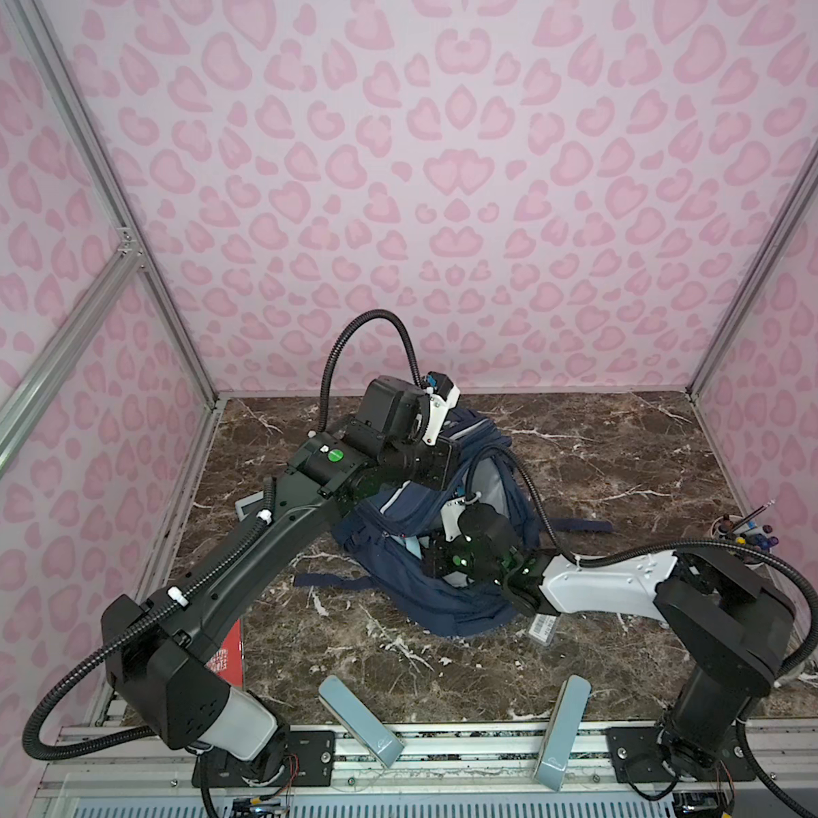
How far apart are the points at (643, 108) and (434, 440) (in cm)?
64.8
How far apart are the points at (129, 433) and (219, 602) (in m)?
0.665
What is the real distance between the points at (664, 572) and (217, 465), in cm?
91.3
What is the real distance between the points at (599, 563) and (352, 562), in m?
0.487
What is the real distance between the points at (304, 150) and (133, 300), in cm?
43.6
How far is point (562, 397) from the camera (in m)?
1.230
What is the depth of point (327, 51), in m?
0.762
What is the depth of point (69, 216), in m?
0.803
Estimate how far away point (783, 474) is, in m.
0.992
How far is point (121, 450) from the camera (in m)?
0.946
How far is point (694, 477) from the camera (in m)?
1.069
